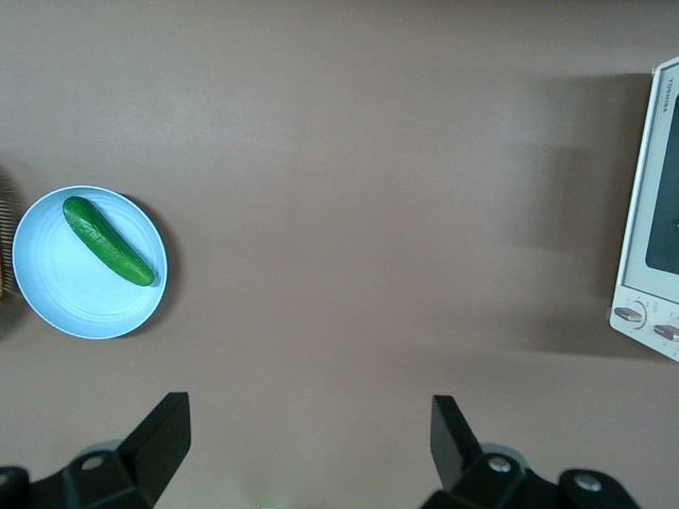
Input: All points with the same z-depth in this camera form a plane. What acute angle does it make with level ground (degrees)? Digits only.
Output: 8
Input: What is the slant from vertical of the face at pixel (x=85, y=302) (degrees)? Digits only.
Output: 89
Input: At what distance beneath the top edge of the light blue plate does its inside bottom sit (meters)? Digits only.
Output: 0.019
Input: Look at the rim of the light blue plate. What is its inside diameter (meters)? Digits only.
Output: 0.216
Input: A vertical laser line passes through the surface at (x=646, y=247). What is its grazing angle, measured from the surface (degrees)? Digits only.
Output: 0
